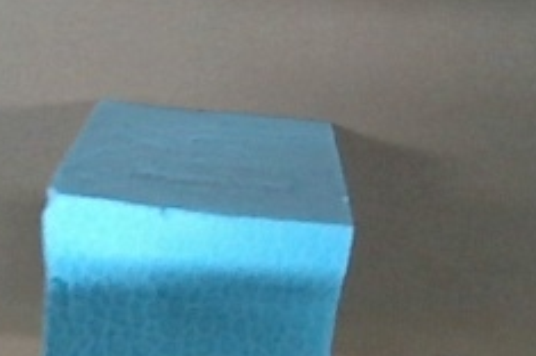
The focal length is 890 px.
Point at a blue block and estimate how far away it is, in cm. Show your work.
Position in the image: (195, 306)
Edges: (45, 277), (337, 307)
Apparent size = √((337 - 45)² + (307 - 277)²) = 294 px
Actual size ≈ 5.3 cm
Distance = focal length · actual size / apparent size = 890 · 5.3 / 294 = 16.0 cm
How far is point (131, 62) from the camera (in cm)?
21.6
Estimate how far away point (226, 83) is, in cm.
21.7
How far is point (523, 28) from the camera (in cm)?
21.3
